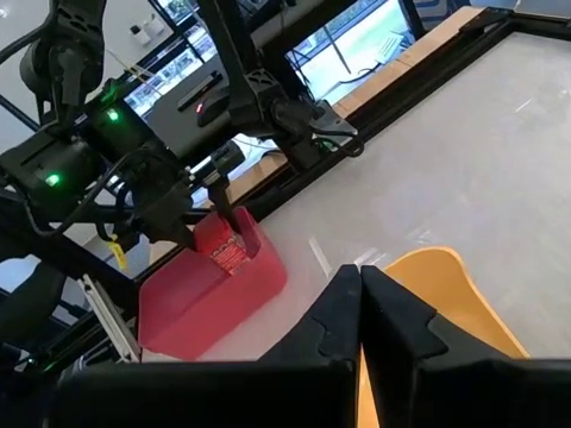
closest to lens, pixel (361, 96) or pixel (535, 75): Pixel (535, 75).
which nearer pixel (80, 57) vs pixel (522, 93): Pixel (80, 57).
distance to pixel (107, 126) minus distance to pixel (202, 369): 0.370 m.
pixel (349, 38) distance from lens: 3.130 m.
